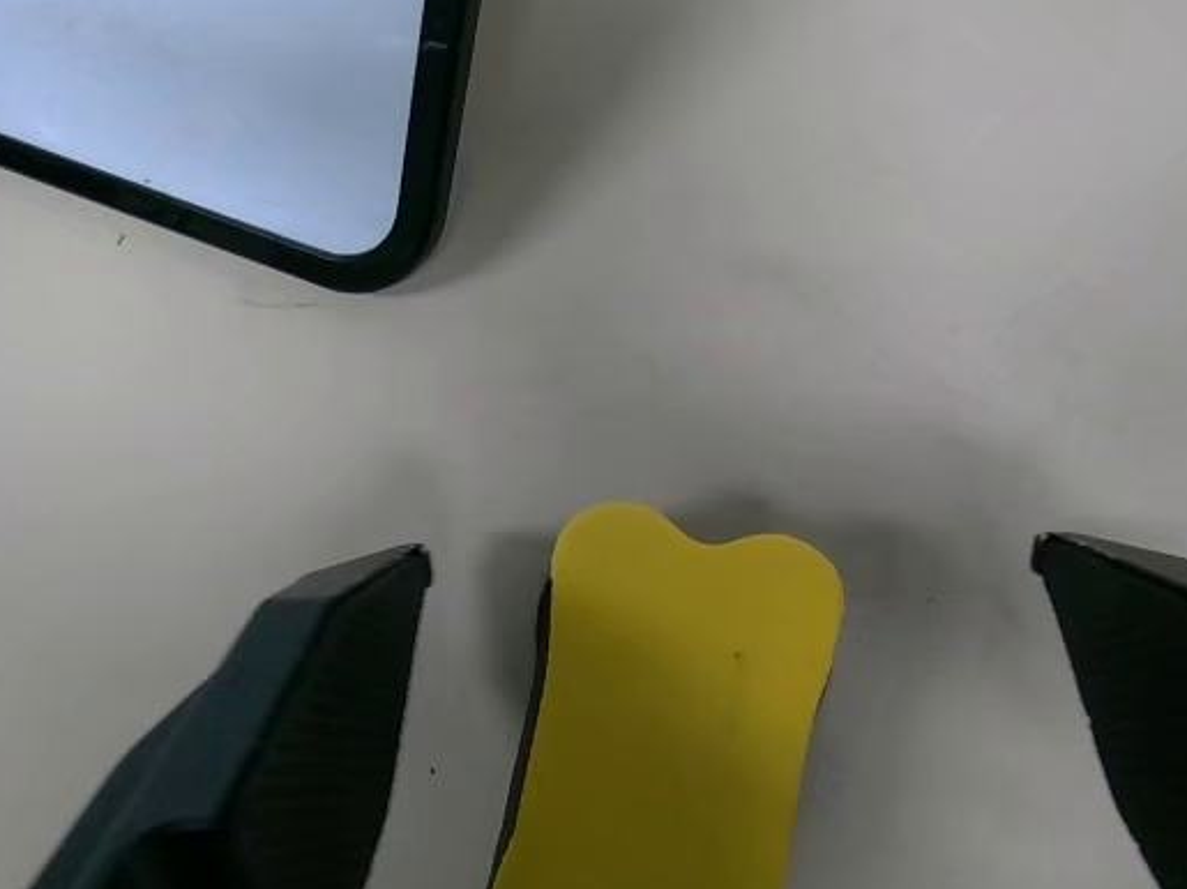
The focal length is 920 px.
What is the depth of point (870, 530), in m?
0.120
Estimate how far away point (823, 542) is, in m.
0.120
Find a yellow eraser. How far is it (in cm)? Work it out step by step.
Position in the image: (674, 751)
Edges: (517, 770), (793, 826)
Size in the image = √((793 − 517)² + (826 − 770)²) = 282 px
Real size ≈ 3.0 cm
Distance from the camera = focal length × real size ÷ size in the image = 920 × 3.0 ÷ 282 = 9.8 cm
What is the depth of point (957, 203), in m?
0.118
